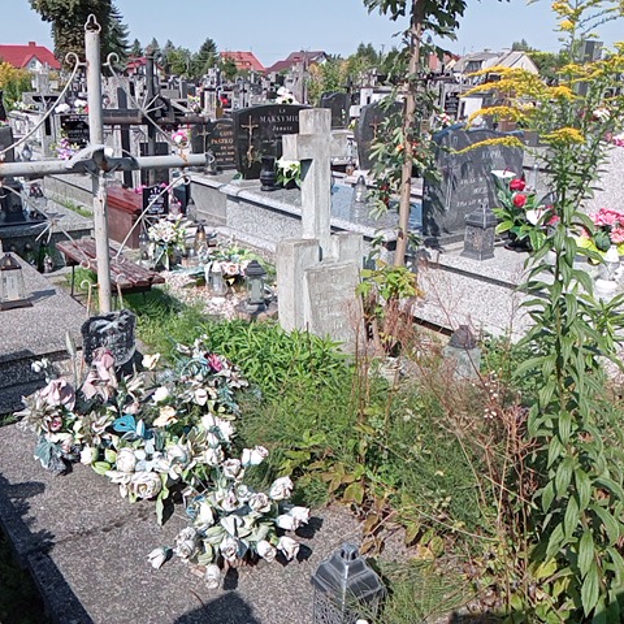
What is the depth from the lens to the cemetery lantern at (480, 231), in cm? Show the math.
Edge pixels: (483, 203), (476, 260)
True span parallel to the image plane: about 37.4 cm
Apparent span = sqrt((483 - 476)^2 + (260 - 203)^2) = 57 px
Focal length: about 670 px
Distance from the camera = focal length * true span / apparent span = 670 * 37.4 / 57 = 439.6 cm
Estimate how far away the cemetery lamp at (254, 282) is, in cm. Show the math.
Edge pixels: (253, 259), (257, 312)
True span parallel to the image plane: about 34.4 cm
Apparent span = sqrt((257 - 253)^2 + (312 - 259)^2) = 53 px
Distance from the camera = focal length * true span / apparent span = 670 * 34.4 / 53 = 434.9 cm
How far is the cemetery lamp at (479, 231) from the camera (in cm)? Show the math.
Edge pixels: (483, 203), (476, 260)
True span parallel to the image plane: about 37.4 cm
Apparent span = sqrt((483 - 476)^2 + (260 - 203)^2) = 57 px
Distance from the camera = focal length * true span / apparent span = 670 * 37.4 / 57 = 439.6 cm
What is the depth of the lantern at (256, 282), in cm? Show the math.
Edge pixels: (255, 259), (254, 311)
True span parallel to the image plane: about 33.6 cm
Apparent span = sqrt((255 - 254)^2 + (311 - 259)^2) = 52 px
Distance from the camera = focal length * true span / apparent span = 670 * 33.6 / 52 = 432.9 cm
